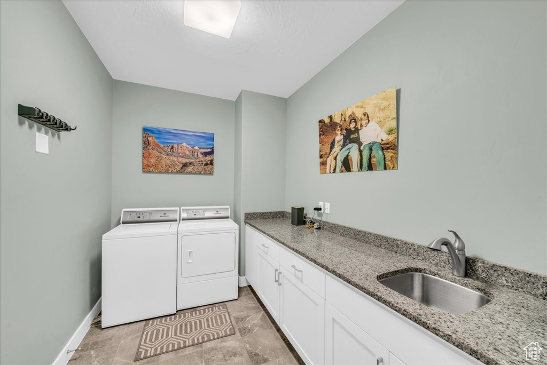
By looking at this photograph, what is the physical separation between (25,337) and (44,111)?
4.37 feet

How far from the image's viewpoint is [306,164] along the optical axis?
258 cm

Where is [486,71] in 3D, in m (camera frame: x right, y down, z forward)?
(1.07, -0.56, 1.06)

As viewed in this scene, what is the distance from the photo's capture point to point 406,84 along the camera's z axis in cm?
144

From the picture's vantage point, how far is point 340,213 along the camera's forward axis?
2037mm

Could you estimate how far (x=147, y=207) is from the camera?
2721 mm

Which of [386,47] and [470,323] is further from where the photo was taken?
[386,47]

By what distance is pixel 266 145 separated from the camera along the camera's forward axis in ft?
9.68

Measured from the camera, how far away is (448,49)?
1.21 meters

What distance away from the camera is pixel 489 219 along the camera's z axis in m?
1.04

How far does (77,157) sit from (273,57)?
198 centimetres

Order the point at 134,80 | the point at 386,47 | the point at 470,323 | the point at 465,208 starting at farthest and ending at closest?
1. the point at 134,80
2. the point at 386,47
3. the point at 465,208
4. the point at 470,323

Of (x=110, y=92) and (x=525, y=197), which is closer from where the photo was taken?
(x=525, y=197)

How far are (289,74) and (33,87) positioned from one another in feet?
7.01

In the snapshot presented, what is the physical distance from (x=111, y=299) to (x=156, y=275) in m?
0.41

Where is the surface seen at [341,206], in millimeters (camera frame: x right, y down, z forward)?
(656, 229, 2025)

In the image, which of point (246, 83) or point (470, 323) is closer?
point (470, 323)

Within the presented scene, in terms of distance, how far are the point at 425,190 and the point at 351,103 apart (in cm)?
100

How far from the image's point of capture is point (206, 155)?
9.82ft

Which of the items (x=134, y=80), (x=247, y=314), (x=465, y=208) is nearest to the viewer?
(x=465, y=208)

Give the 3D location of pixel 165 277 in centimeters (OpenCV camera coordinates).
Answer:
(-110, 97, 214)

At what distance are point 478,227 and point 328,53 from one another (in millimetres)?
1861

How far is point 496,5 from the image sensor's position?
102 centimetres
